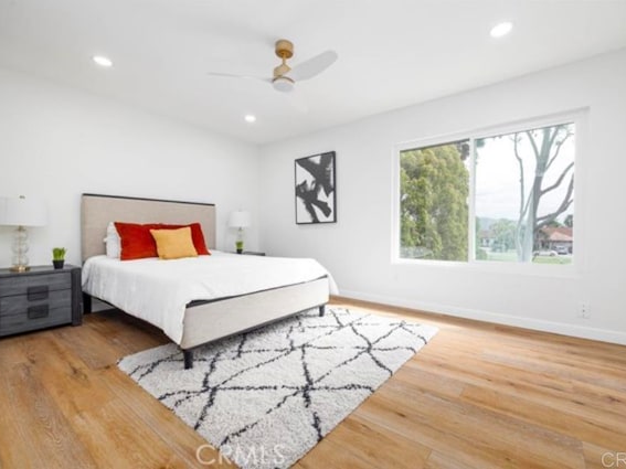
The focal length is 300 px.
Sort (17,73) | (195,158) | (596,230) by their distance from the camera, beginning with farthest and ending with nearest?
(195,158), (17,73), (596,230)

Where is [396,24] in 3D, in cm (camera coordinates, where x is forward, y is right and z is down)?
(218, 62, -155)

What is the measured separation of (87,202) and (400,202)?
3700 millimetres

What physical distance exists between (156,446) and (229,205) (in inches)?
156

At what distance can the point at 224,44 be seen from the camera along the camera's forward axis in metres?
2.44

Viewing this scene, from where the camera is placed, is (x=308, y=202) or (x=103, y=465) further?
(x=308, y=202)

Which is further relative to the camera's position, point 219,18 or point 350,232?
point 350,232

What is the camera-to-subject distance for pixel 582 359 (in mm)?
2181

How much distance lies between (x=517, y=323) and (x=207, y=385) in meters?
2.89

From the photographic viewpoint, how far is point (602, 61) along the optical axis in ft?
8.18

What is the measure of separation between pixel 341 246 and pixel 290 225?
3.49ft

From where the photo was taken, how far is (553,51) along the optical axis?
2461 mm

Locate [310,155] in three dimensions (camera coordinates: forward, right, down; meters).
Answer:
(4.62, -0.03, -1.24)

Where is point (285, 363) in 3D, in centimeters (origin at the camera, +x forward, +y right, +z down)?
(213, -20, 93)

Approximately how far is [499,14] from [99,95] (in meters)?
4.06

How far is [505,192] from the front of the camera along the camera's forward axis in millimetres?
3103

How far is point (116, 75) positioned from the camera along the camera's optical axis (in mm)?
3008

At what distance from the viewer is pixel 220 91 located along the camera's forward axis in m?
3.27

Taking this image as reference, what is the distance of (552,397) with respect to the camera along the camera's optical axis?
1694mm

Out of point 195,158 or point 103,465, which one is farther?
point 195,158

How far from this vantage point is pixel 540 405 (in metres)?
1.62

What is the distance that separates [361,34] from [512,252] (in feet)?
8.33

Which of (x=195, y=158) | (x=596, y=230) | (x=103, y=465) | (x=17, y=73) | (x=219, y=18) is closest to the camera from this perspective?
(x=103, y=465)
